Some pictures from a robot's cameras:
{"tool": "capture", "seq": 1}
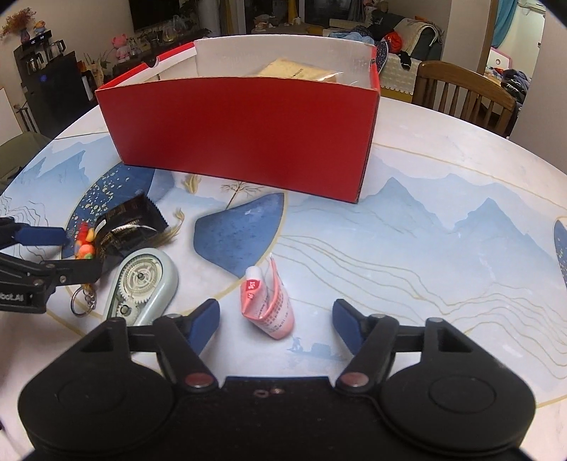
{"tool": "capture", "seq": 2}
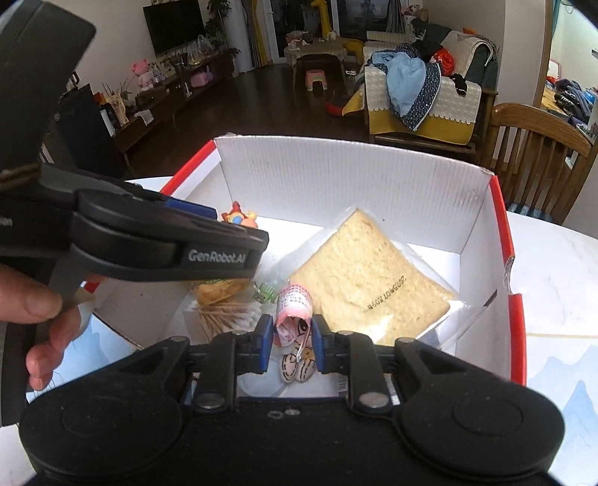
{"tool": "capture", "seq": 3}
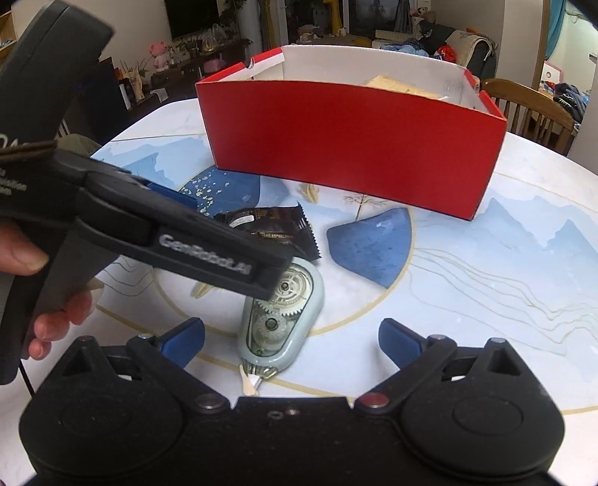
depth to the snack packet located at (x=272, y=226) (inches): 7.9
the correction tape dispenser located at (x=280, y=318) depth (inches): 6.6
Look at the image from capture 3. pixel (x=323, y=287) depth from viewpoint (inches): 7.2
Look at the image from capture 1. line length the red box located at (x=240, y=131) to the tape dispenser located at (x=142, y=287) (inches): 5.5
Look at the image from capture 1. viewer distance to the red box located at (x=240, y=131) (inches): 7.8
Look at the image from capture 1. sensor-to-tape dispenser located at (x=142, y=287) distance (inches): 6.4
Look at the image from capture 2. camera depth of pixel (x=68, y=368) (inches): 9.0
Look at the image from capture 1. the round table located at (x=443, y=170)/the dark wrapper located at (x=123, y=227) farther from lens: round table
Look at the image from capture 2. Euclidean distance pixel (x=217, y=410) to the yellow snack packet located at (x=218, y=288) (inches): 7.1
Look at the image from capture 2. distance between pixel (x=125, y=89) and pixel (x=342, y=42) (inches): 105.9
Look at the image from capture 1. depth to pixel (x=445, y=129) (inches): 13.1
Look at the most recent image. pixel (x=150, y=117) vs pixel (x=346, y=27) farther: pixel (x=346, y=27)
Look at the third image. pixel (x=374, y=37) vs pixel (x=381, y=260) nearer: pixel (x=381, y=260)
